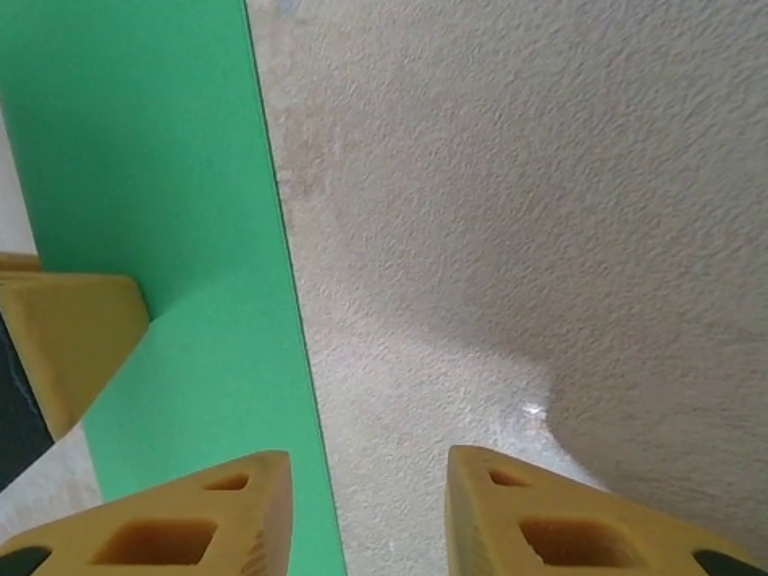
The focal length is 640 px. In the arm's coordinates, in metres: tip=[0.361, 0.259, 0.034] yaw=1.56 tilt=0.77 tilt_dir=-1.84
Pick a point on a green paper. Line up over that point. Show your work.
Green paper: pixel (113, 16)
Going straight down, the gripper lands at: (459, 418)
Offset right in the image ~ -0.100 m
Offset up in the image ~ 0.070 m
Image right, in the arm's axes = (cos(yaw), sin(yaw)) = (cos(1.56), sin(1.56)) = (0.011, 1.000)
Image up, in the arm's axes = (-sin(yaw), cos(yaw)) = (-1.000, 0.011)
Move = offset right * image right + offset up * image up = -0.100 * (0.011, 1.000) + 0.070 * (-1.000, 0.011) = (-0.071, -0.099) m
Goal = tip + move = (0.361, 0.259) + (-0.071, -0.099) = (0.290, 0.160) m
Distance to move = sqrt((-0.071)**2 + (-0.099)**2) = 0.122 m
Already lined up (within 0.02 m)? 0.122 >= 0.02, so no
